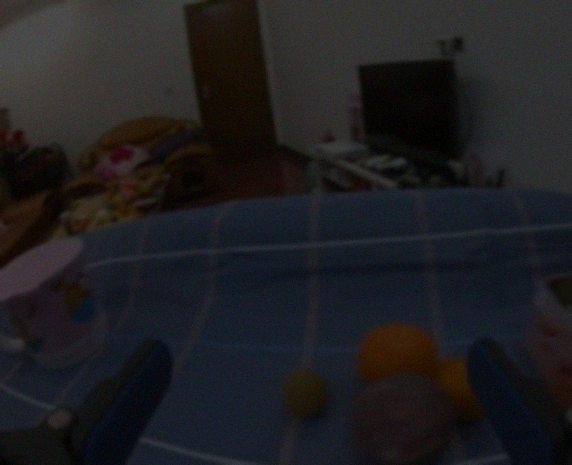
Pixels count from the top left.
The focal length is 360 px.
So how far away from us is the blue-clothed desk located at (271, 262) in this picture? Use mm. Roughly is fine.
293
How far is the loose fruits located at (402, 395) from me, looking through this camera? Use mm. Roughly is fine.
137
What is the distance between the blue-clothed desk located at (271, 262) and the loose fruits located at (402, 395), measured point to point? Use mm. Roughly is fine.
174
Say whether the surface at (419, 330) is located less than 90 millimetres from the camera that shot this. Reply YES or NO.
NO
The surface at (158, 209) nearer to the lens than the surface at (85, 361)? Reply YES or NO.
NO
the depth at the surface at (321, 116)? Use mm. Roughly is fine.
3045
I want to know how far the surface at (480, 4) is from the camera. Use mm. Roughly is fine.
1096
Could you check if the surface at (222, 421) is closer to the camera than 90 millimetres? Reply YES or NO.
NO
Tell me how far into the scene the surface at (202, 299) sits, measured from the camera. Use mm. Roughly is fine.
296
